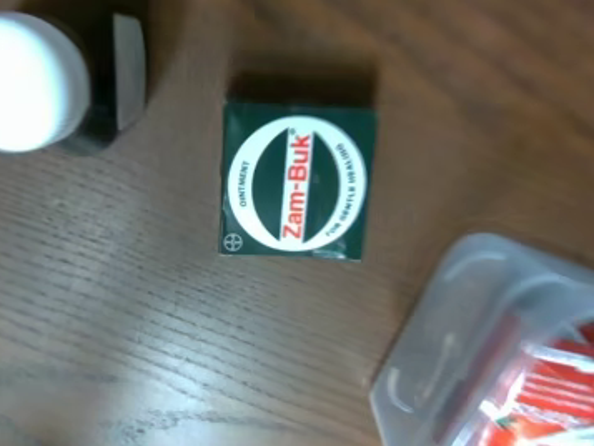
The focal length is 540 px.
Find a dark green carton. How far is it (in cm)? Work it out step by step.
Position in the image: (297, 162)
Endpoints: (293, 255), (301, 107)
Apparent size = √((301 − 293)² + (255 − 107)²) = 148 px
Actual size ≈ 6.0 cm
Depth = focal length × actual size ÷ apparent size = 540 × 6.0 ÷ 148 = 21.9 cm
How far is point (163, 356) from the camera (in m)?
0.28
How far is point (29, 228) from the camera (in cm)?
24.8
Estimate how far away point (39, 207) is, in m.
0.24
